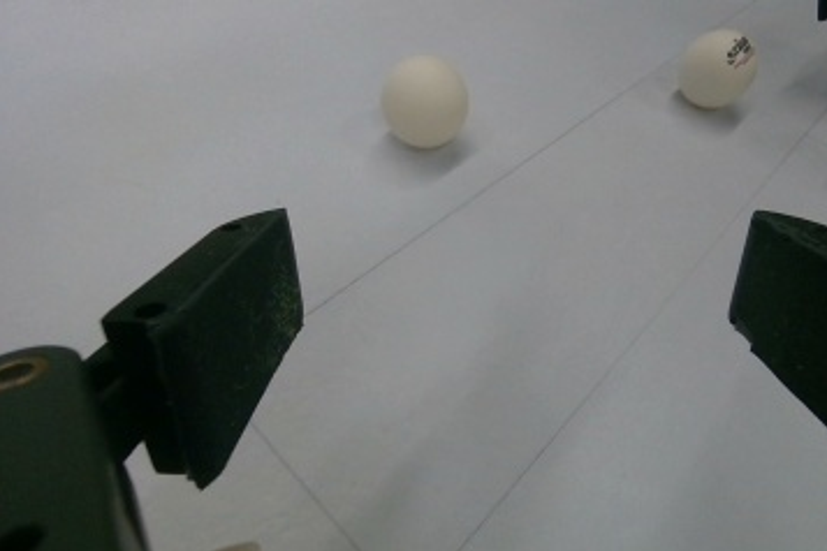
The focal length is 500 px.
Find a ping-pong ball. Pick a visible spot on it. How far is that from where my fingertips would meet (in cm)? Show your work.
Where the fingertips would meet: pixel (505, 256), depth ≈ 10.8 cm
Ping-pong ball: pixel (425, 93), depth ≈ 21.5 cm
Ahead = object depth − fingertip depth = 21.5 − 10.8 = 10.7 cm
Right of the fingertips ≈ -3.0 cm
Down from the fingertips ≈ -7.5 cm
Distance = √(ahead² + right² + down²) = √(10.7² + (-3.0)² + (-7.5)²) = 13.4 cm
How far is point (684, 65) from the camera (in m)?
0.275
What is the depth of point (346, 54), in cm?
28.1
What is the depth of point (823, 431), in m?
0.175
